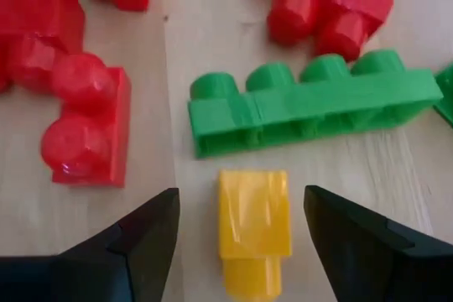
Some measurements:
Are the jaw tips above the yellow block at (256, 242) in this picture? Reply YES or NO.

YES.

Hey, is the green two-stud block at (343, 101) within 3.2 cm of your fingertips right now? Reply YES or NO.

NO

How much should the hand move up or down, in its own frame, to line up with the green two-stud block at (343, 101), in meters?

You'd move 0.033 m up.

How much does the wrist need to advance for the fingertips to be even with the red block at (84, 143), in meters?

0.012 m along the approach axis.

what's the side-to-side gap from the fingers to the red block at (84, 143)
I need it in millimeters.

Best guess: 65 mm left.

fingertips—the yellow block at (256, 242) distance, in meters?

0.021 m in a straight line.

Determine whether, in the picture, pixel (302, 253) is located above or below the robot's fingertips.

In the picture, pixel (302, 253) is below the robot's fingertips.

